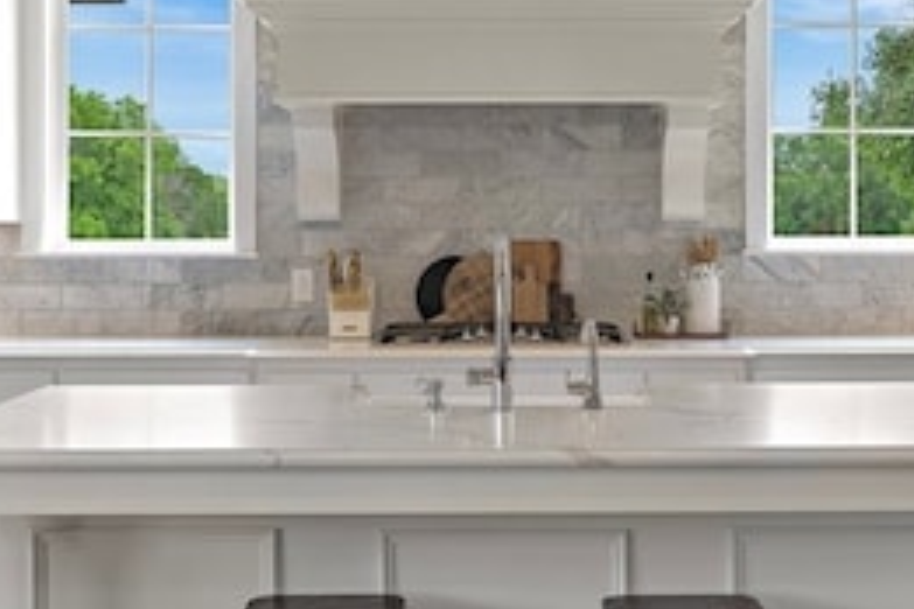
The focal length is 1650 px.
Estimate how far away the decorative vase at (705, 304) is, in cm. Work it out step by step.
Endpoints: (703, 262), (703, 337)
Physical span: about 25.8 cm
Span in pixels = 337 - 262 = 75 px
Depth = focal length * physical span / span in pixels = 1650 * 25.8 / 75 = 567.6 cm
